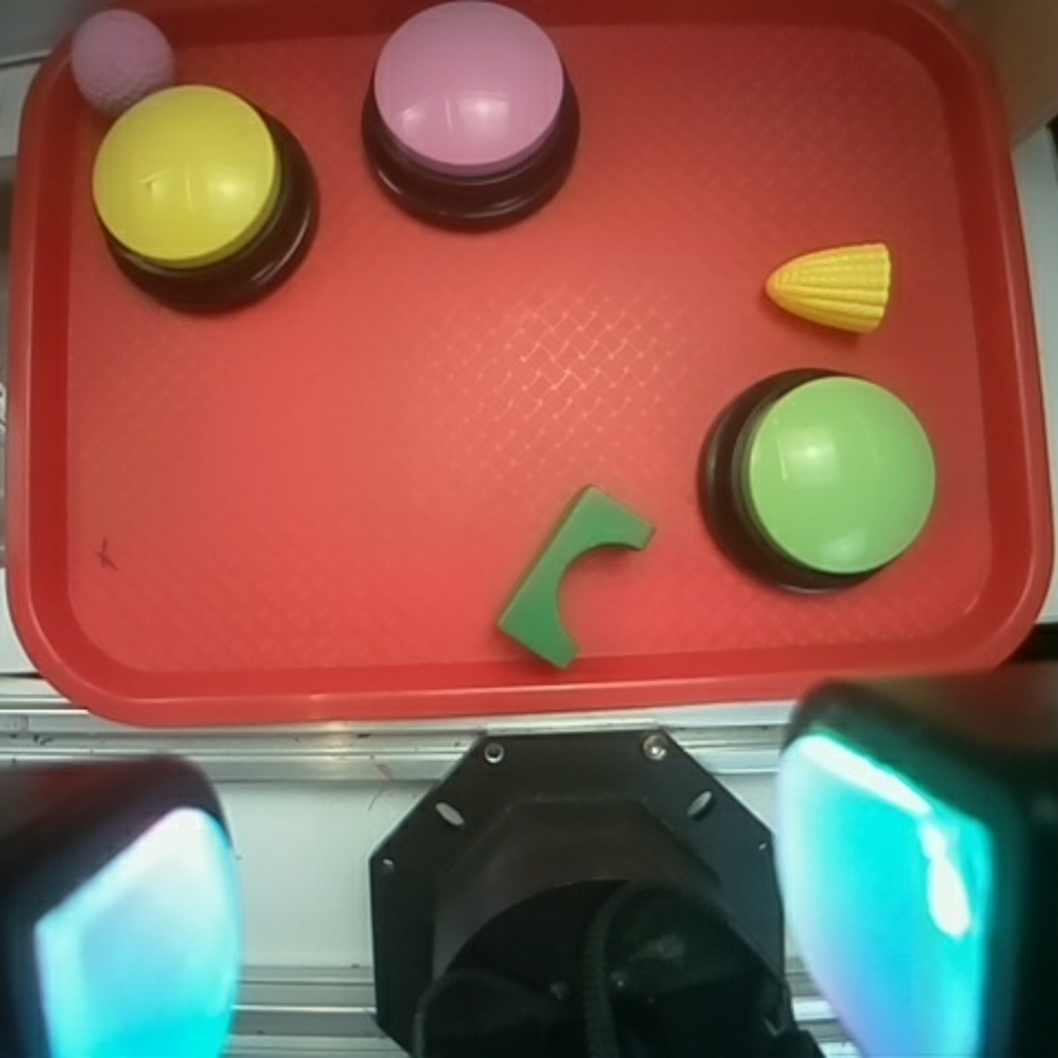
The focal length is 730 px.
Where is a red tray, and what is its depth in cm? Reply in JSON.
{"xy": [353, 439], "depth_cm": 30.0}
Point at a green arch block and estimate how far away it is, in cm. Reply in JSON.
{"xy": [547, 576], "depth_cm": 26.8}
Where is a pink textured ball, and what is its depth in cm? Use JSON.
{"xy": [122, 54], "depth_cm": 27.9}
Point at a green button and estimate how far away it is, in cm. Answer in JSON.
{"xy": [838, 472], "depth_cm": 26.4}
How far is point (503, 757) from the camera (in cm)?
28.2
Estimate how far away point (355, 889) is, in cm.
29.6
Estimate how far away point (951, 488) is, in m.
0.304
